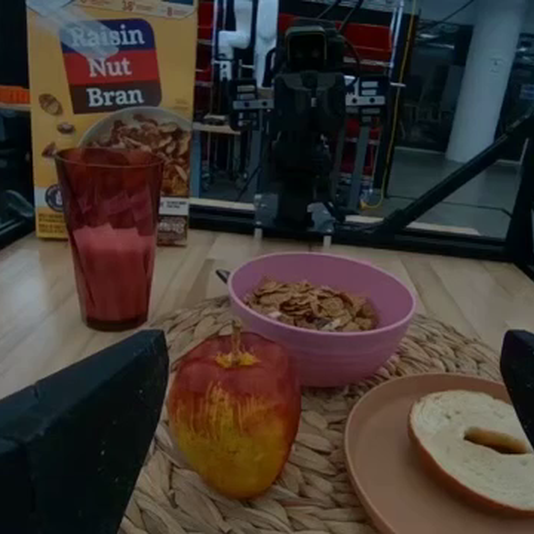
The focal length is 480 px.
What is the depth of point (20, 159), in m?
2.809
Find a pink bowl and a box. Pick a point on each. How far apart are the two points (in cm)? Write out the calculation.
Pink bowl: pixel (334, 356), depth ≈ 33.2 cm
Box: pixel (113, 46), depth ≈ 59.2 cm
Offset in the image plane ≈ 42.4 cm
Depth offset = 59.2 - 33.2 = 26.0 cm
Straight-line distance = √(offset in the image plane² + depth offset²) = √(42.4² + 26.0²) = 49.7 cm
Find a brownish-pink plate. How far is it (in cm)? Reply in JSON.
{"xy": [410, 505], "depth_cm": 28.6}
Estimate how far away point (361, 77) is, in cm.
55.7
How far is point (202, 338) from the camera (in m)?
0.438
